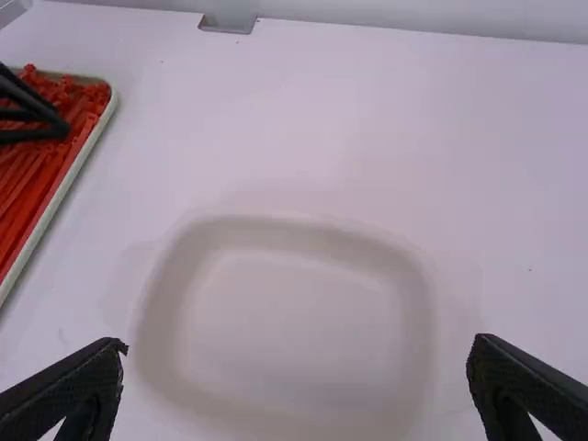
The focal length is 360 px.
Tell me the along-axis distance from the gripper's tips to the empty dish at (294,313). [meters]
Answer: Still 0.136 m.
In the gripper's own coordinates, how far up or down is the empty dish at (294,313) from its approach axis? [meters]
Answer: Move 0.099 m down.
